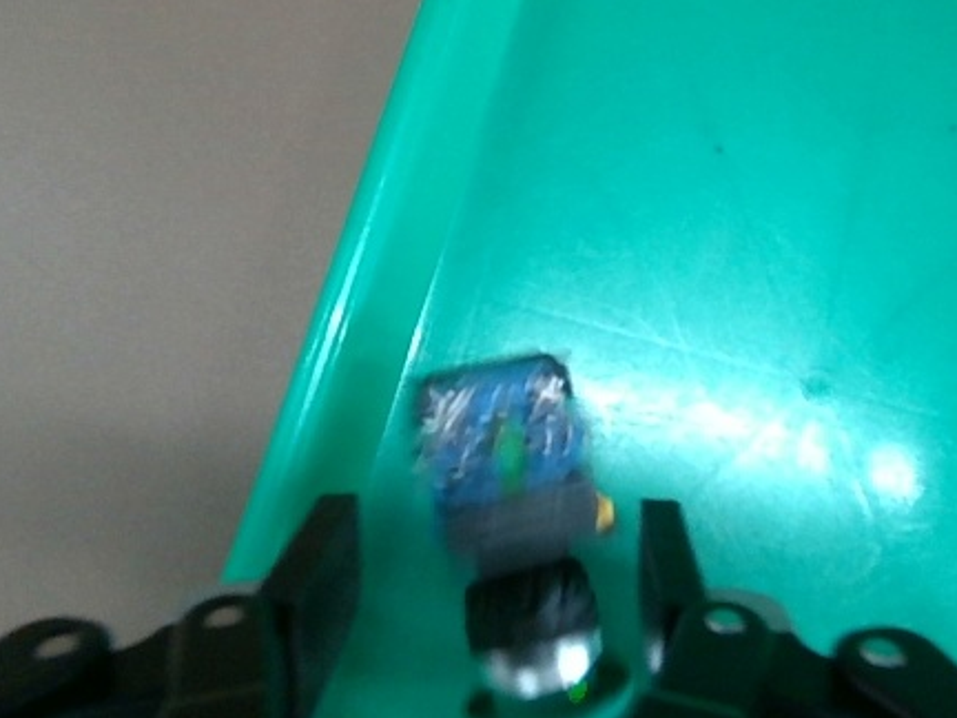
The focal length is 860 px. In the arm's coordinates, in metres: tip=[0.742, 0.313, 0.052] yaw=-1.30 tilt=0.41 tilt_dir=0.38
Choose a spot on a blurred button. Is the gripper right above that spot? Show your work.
Blurred button: pixel (495, 444)
Spot straight below the gripper: (511, 541)
Gap right in the picture ~ -0.004 m
Gap up in the picture ~ 0.020 m
Picture right, in the arm's axes = (cos(yaw), sin(yaw)) = (cos(-1.30), sin(-1.30)) = (0.267, -0.964)
Picture up, in the arm's axes = (-sin(yaw), cos(yaw)) = (0.964, 0.267)
Move = gap right * picture right + gap up * picture up = -0.004 * (0.267, -0.964) + 0.020 * (0.964, 0.267) = (0.018, 0.009) m
Target = tip + move = (0.742, 0.313) + (0.018, 0.009) = (0.760, 0.322) m
Length of the move = sqrt(0.018**2 + 0.009**2) = 0.02012 m
Lined up (within 0.02 m)? 0.02012 >= 0.02, so no
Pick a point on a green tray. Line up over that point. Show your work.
Green tray: pixel (379, 255)
Spot straight below the gripper: (511, 541)
Gap right in the picture ~ -0.035 m
Gap up in the picture ~ 0.068 m
Picture right, in the arm's axes = (cos(yaw), sin(yaw)) = (cos(-1.30), sin(-1.30)) = (0.267, -0.964)
Picture up, in the arm's axes = (-sin(yaw), cos(yaw)) = (0.964, 0.267)
Move = gap right * picture right + gap up * picture up = -0.035 * (0.267, -0.964) + 0.068 * (0.964, 0.267) = (0.056, 0.052) m
Target = tip + move = (0.742, 0.313) + (0.056, 0.052) = (0.798, 0.365) m
Length of the move = sqrt(0.056**2 + 0.052**2) = 0.076 m
Lined up before the move (within 0.02 m)? 0.076 >= 0.02, so no
